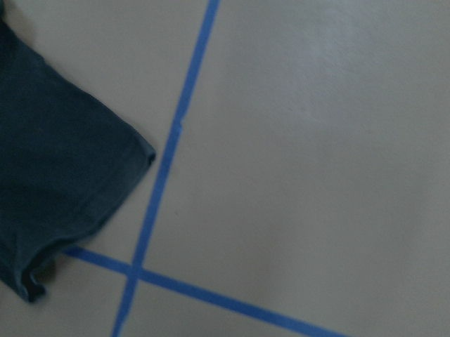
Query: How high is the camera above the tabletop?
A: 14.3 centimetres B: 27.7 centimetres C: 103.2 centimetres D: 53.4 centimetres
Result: B: 27.7 centimetres
